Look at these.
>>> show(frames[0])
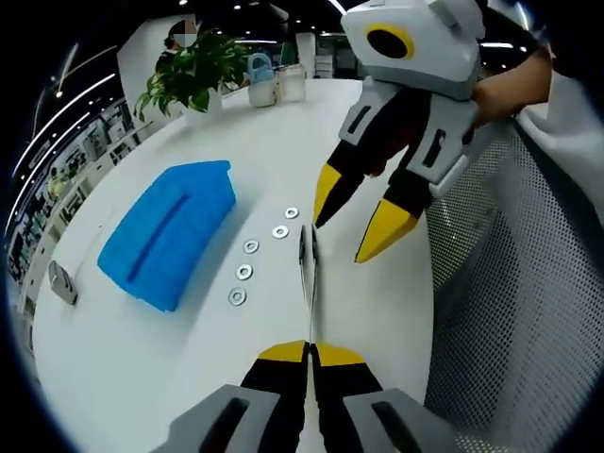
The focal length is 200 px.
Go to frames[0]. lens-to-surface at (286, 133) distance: 36.3 cm
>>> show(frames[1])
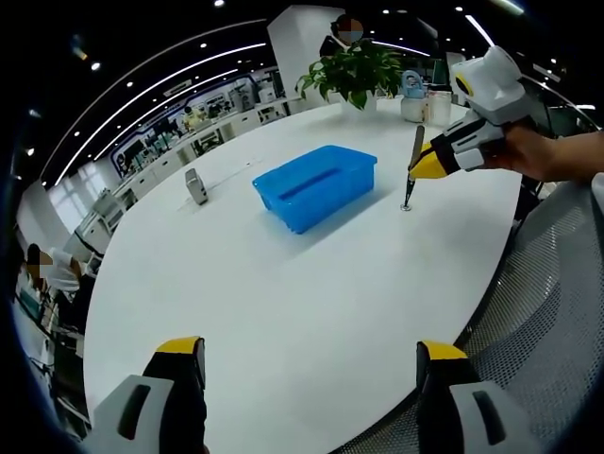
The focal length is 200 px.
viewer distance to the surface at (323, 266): 22.6 cm
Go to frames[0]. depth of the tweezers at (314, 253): 17.7 cm
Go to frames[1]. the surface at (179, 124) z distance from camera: 334.0 cm
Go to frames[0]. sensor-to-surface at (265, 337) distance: 13.9 cm
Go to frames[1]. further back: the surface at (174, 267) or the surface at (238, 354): the surface at (174, 267)
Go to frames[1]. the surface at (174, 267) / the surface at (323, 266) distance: 26.0 cm
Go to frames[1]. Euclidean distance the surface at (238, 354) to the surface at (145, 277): 28.7 cm
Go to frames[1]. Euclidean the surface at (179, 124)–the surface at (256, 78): 227.9 cm
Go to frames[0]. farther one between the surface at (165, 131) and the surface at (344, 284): the surface at (165, 131)
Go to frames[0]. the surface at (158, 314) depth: 14.7 cm
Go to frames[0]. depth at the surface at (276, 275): 17.1 cm
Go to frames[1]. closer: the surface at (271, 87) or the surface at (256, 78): the surface at (271, 87)
